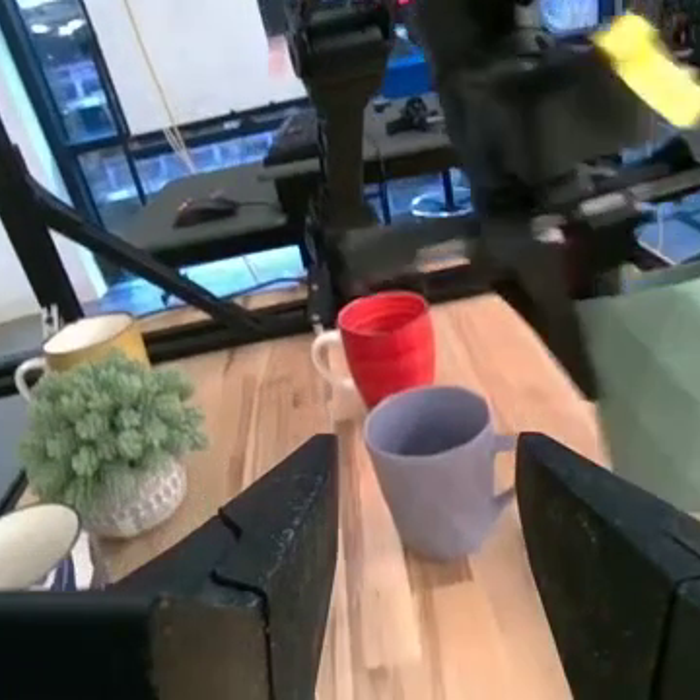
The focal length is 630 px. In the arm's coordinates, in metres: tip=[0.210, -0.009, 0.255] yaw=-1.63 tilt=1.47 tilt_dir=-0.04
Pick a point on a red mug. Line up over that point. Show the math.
Red mug: at (389, 343)
Spot straight below the gripper: below the picture
Error right in the picture ≈ -0.028 m
Error up in the picture ≈ 0.408 m
Picture right, in the arm's axes = (cos(yaw), sin(yaw)) = (cos(-1.63), sin(-1.63)) = (-0.059, -0.998)
Picture up, in the arm's axes = (-sin(yaw), cos(yaw)) = (0.998, -0.059)
Move = error right × picture right + error up × picture up = -0.028 × (-0.059, -0.998) + 0.408 × (0.998, -0.059) = (0.409, 0.004) m
Goal = tip + move = (0.210, -0.009) + (0.409, 0.004) = (0.619, -0.005) m
Length of the move = √(0.409² + 0.004²) = 0.409 m
Already lined up (within 0.02 m)? 0.409 ≥ 0.02, so no
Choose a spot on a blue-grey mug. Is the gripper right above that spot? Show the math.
Blue-grey mug: at (442, 463)
Spot straight below the gripper: below the picture
Error right in the picture ≈ 0.000 m
Error up in the picture ≈ 0.233 m
Picture right, in the arm's axes = (cos(yaw), sin(yaw)) = (cos(-1.63), sin(-1.63)) = (-0.059, -0.998)
Picture up, in the arm's axes = (-sin(yaw), cos(yaw)) = (0.998, -0.059)
Move = error right × picture right + error up × picture up = 0.000 × (-0.059, -0.998) + 0.233 × (0.998, -0.059) = (0.233, -0.014) m
Goal = tip + move = (0.210, -0.009) + (0.233, -0.014) = (0.443, -0.023) m
Length of the move = √(0.233² + (-0.014)²) = 0.233 m
Lined up (within 0.02 m)? 0.233 ≥ 0.02, so no
